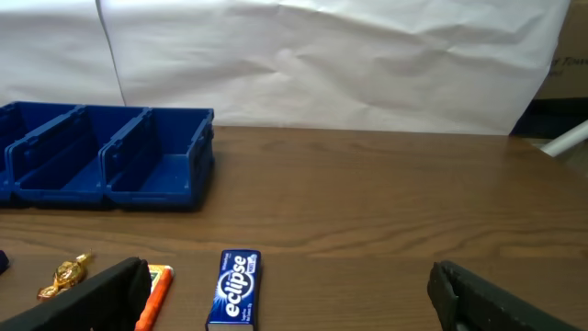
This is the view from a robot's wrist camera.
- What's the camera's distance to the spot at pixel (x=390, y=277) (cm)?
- Approximately 30.6 centimetres.
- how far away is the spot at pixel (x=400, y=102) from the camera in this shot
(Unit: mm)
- Around 595 millimetres.
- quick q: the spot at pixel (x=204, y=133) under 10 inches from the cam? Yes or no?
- no
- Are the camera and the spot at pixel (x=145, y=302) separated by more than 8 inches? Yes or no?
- no
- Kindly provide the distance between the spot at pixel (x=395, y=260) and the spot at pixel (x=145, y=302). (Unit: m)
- Around 0.284 metres.
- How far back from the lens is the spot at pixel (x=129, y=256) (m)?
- Estimated at 0.309 metres.
